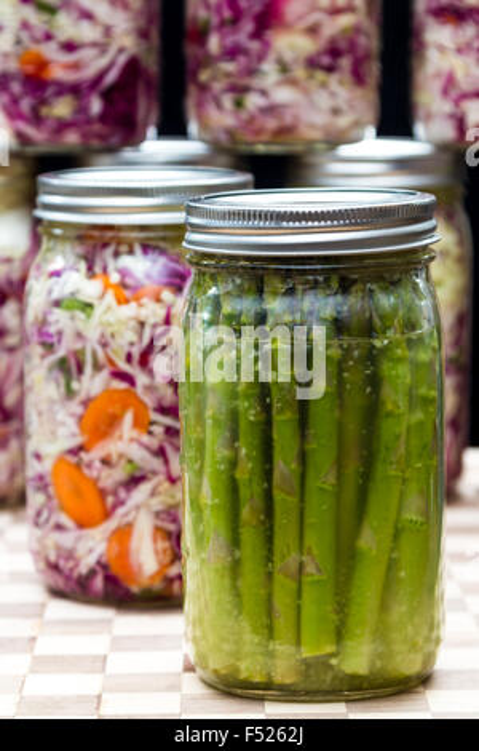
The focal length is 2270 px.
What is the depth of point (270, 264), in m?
0.81
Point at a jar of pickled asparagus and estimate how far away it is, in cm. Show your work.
Position in the image: (310, 443)
Edges: (310, 194), (315, 697)
Size in pixels = √((315 - 310)² + (697 - 194)²) = 503 px
Actual size ≈ 18.1 cm
Distance = focal length × actual size / size in pixels = 2270 × 18.1 / 503 = 81.7 cm
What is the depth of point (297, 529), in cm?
81.5
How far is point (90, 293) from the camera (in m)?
0.93
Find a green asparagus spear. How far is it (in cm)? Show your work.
Position in the image: (285, 491)
Edges: (281, 277), (288, 683)
Size in pixels = √((288 - 281)² + (683 - 277)²) = 406 px
Actual size ≈ 14.6 cm
Distance = focal length × actual size / size in pixels = 2270 × 14.6 / 406 = 81.6 cm
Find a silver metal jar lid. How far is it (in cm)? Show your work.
Position in the image: (310, 221)
Edges: (189, 224), (435, 221)
Size in pixels = √((435 - 189)² + (224 - 221)²) = 246 px
Actual size ≈ 8.8 cm
Distance = focal length × actual size / size in pixels = 2270 × 8.8 / 246 = 81.2 cm
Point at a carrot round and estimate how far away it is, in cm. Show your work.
Position in the image: (112, 416)
Edges: (82, 430), (142, 401)
Size in pixels = √((142 - 82)² + (430 - 401)²) = 67 px
Actual size ≈ 2.7 cm
Distance = focal length × actual size / size in pixels = 2270 × 2.7 / 67 = 91.5 cm
